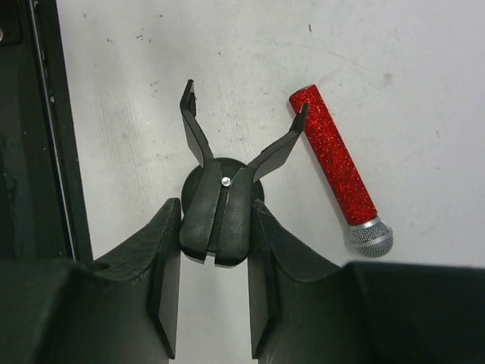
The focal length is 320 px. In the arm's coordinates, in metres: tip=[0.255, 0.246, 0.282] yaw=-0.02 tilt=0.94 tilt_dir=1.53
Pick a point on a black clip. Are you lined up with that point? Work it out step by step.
Black clip: pixel (217, 213)
Spot straight below the gripper: (215, 207)
Gap right in the image ≈ 0.001 m
Gap up in the image ≈ -0.001 m
Image right, in the arm's axes = (cos(yaw), sin(yaw)) = (cos(-0.02), sin(-0.02)) = (1.000, -0.020)
Image up, in the arm's axes = (-sin(yaw), cos(yaw)) = (0.020, 1.000)
Move = gap right · image right + gap up · image up = 0.001 · (1.000, -0.020) + (-0.001) · (0.020, 1.000) = (0.001, -0.001) m
New position = tip + move = (0.255, 0.246) + (0.001, -0.001) = (0.256, 0.245) m
Length of the move = √(0.001² + (-0.001)²) = 0.001 m
Lined up (within 0.02 m)? 0.001 < 0.02, so yes
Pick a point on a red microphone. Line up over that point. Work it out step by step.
Red microphone: pixel (336, 166)
Spot straight below the gripper: (215, 207)
Gap right in the image ≈ 0.153 m
Gap up in the image ≈ 0.037 m
Image right, in the arm's axes = (cos(yaw), sin(yaw)) = (cos(-0.02), sin(-0.02)) = (1.000, -0.020)
Image up, in the arm's axes = (-sin(yaw), cos(yaw)) = (0.020, 1.000)
Move = gap right · image right + gap up · image up = 0.153 · (1.000, -0.020) + 0.037 · (0.020, 1.000) = (0.154, 0.034) m
New position = tip + move = (0.255, 0.246) + (0.154, 0.034) = (0.409, 0.280) m
Length of the move = √(0.154² + 0.034²) = 0.158 m
Lined up before moving (within 0.02 m)? 0.158 ≥ 0.02, so no
